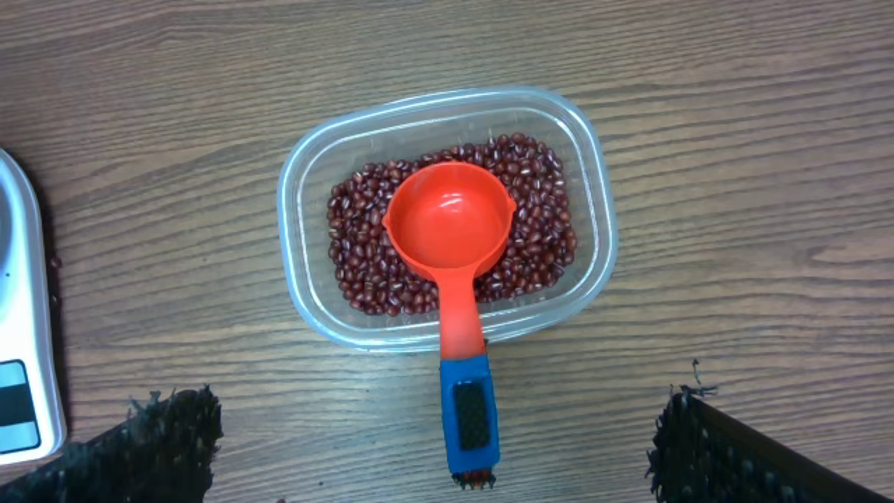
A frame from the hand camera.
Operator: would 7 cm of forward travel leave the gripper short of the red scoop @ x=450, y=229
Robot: Yes
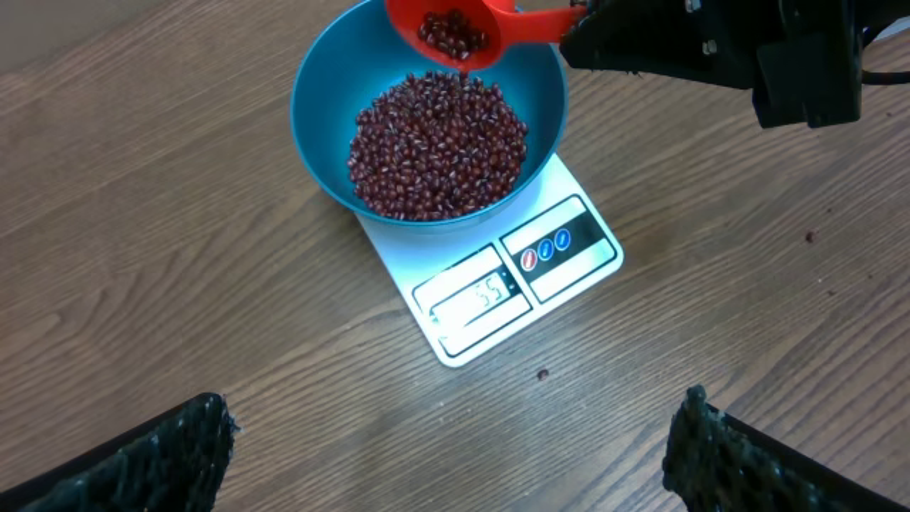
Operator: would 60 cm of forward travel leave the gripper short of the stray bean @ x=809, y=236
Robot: No
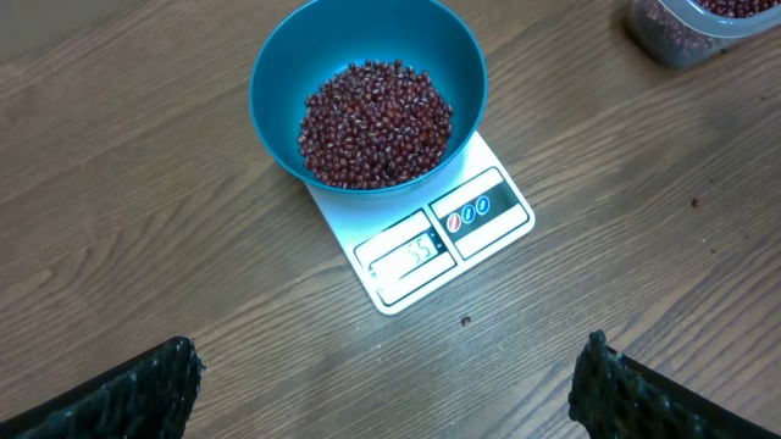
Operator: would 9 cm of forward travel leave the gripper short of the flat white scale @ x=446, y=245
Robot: Yes
